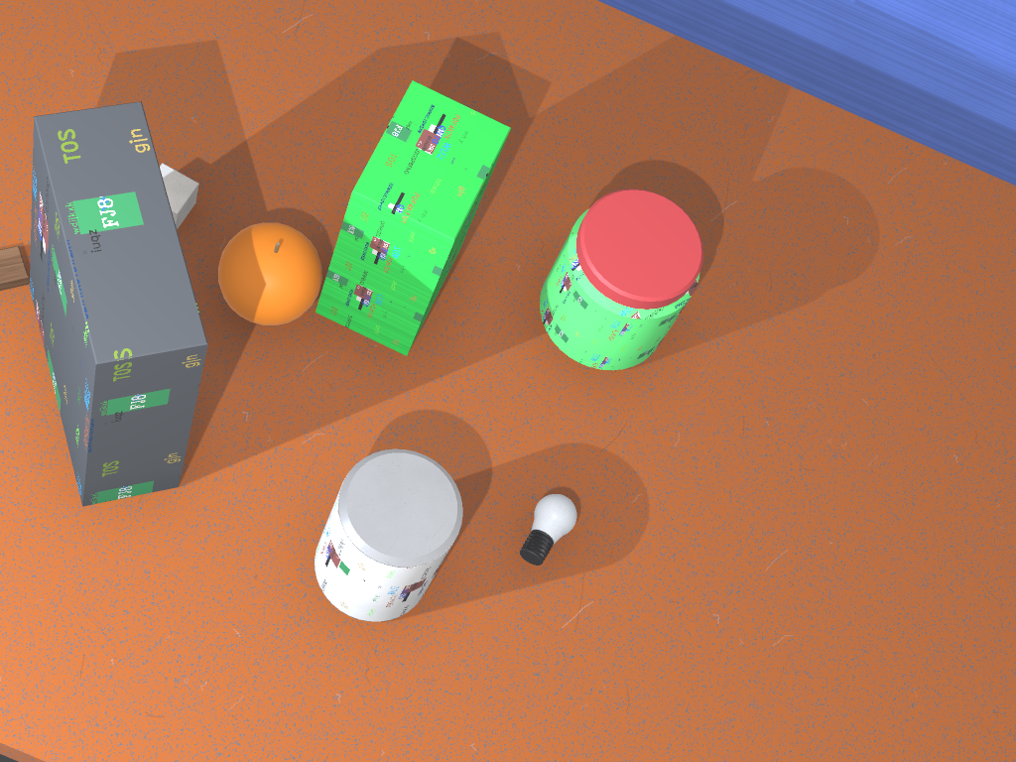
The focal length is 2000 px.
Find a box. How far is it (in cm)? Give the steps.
Pixel: (410, 216)
Endpoints: (352, 190), (461, 243)
Size in the image = sqrt((461 - 352)^2 + (243 - 190)^2) = 121 px
Physical size: about 7.4 cm
Distance from the camera = focal length * physical size / size in the image = 2000 * 7.4 / 121 = 122.3 cm
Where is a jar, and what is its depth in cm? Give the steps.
Pixel: (621, 279)
Endpoints: (573, 359), (669, 199)
Size in the image = sqrt((669 - 573)^2 + (359 - 199)^2) = 187 px
Physical size: about 12.7 cm
Distance from the camera = focal length * physical size / size in the image = 2000 * 12.7 / 187 = 135.8 cm
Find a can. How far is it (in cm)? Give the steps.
Pixel: (387, 535)
Endpoints: (334, 505), (440, 565)
Size in the image = sqrt((440 - 334)^2 + (565 - 505)^2) = 122 px
Physical size: about 7.2 cm
Distance from the camera = focal length * physical size / size in the image = 2000 * 7.2 / 122 = 118.0 cm
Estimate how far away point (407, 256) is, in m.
1.229
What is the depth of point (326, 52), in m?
1.423
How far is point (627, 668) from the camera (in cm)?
127.8
